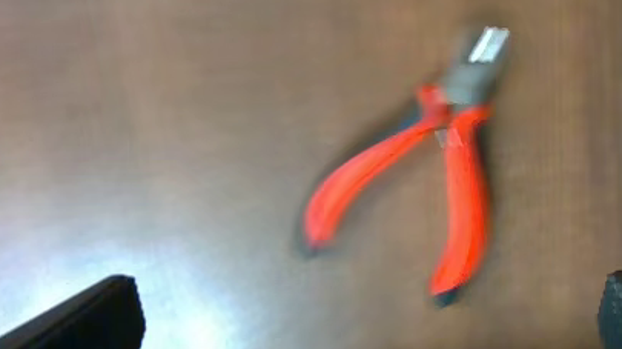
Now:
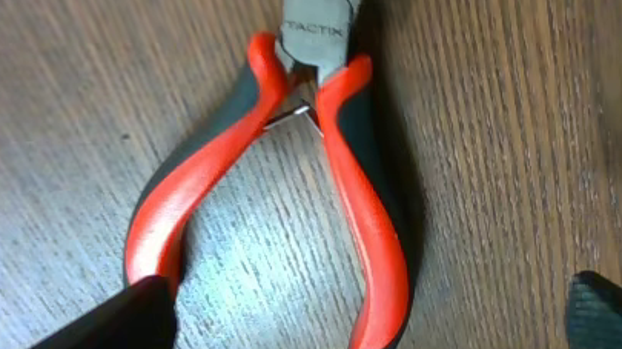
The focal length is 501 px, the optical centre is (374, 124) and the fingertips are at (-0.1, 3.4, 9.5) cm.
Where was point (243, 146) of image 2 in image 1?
[401, 146]
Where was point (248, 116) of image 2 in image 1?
[410, 127]
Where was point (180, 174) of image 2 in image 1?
[360, 159]
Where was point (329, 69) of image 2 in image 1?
[465, 105]
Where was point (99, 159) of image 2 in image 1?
[298, 150]
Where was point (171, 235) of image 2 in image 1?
[341, 198]
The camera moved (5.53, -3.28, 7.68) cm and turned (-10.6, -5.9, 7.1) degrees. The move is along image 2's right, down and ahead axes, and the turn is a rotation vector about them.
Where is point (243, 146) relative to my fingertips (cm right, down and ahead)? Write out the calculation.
Same point in image 1: (401, 146)
Lens distortion: small
Without the rotation = (401, 146) rotated by (10.6, 5.9, -7.1) degrees = (450, 46)
Parallax in x = 450 - 243 = 207 px
Pixels from centre = 450 - 374 = 76 px
Depth = (focal length * move right - pixels from centre * move ahead) / parallax = (501 * 5.53 - 76 * 7.68) / 207 = (2770.53 - 583.68) / 207 = 2186.85 / 207 = 10.6 cm
Right of the camera = (x - centre x) * depth / focal length = (243 - 374) * 10.6 / 501 = -2.8 cm
Down from the camera = (y - centre y) * depth / focal length = (146 - 124) * 10.6 / 501 = 0.5 cm
From the fingertips = (right, down, depth) - fingertips = (-2.8, 0.5, 10.6) - (-0.1, 3.4, 9.5) = (-2.7, -2.9, 1.1) cm
Between the fingers? no
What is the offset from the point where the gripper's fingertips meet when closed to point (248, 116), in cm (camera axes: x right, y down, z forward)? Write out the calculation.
Same point in image 1: (410, 127)
Lens distortion: small
Without the rotation = (410, 127) rotated by (10.6, 5.9, -7.1) degrees = (458, 25)
Parallax in x = 458 - 248 = 210 px
Pixels from centre = 458 - 374 = 84 px
Depth = (focal length * move right - pixels from centre * move ahead) / parallax = (501 * 5.53 - 84 * 7.68) / 210 = (2770.53 - 645.12) / 210 = 2125.41 / 210 = 10.1 cm
Right of the camera = (x - centre x) * depth / focal length = (248 - 374) * 10.1 / 501 = -2.5 cm
Down from the camera = (y - centre y) * depth / focal length = (116 - 124) * 10.1 / 501 = -0.2 cm
From the fingertips = (right, down, depth) - fingertips = (-2.5, -0.2, 10.1) - (-0.1, 3.4, 9.5) = (-2.4, -3.6, 0.6) cm
Between the fingers? no
